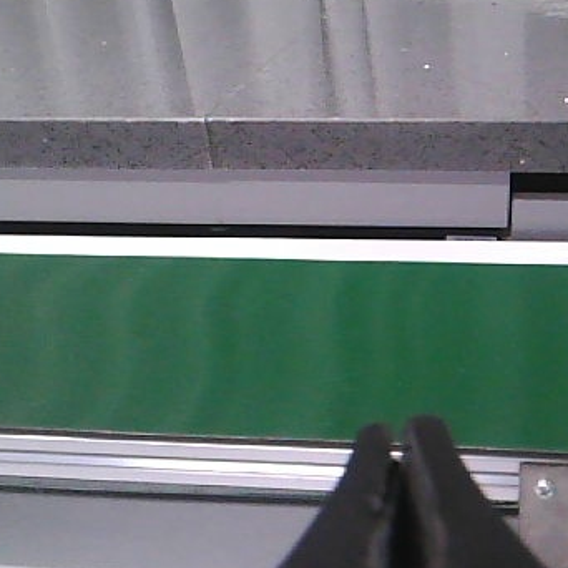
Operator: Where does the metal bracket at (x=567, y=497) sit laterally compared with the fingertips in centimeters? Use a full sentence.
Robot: The arm's lateral step to align the jaws with the metal bracket at (x=567, y=497) is 5.8 centimetres right.
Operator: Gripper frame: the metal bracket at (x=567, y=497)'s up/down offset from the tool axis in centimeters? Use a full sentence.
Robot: In the gripper's own frame, the metal bracket at (x=567, y=497)'s up/down displacement from the approach line is 11.2 centimetres down.
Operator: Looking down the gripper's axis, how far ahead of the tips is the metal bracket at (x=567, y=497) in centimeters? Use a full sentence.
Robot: Moving straight along its axis, the tool tip reaches the level of the metal bracket at (x=567, y=497) after 14.9 centimetres.
